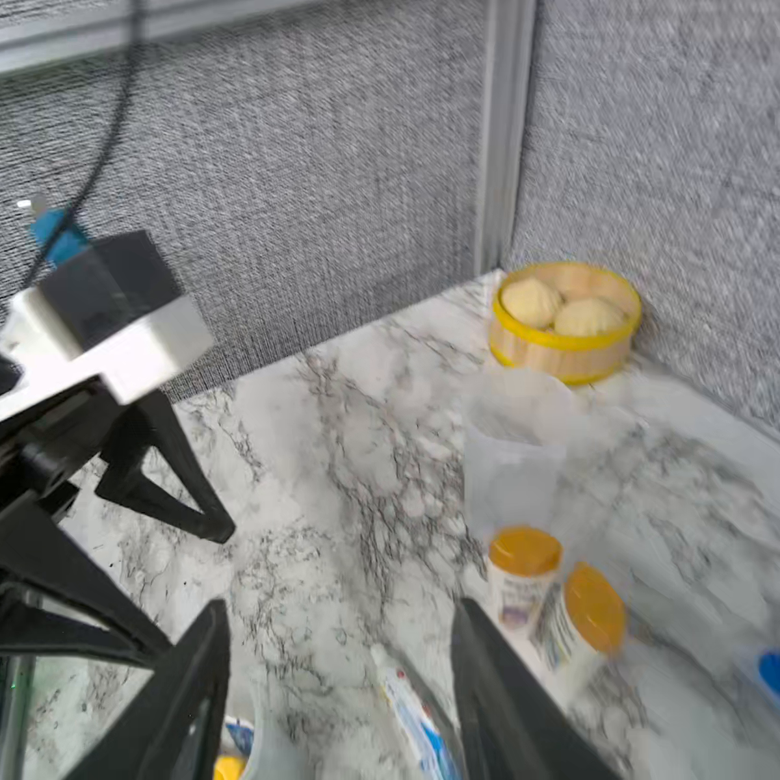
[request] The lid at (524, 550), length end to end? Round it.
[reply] 0.04 m
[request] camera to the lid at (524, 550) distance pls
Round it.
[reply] 0.27 m
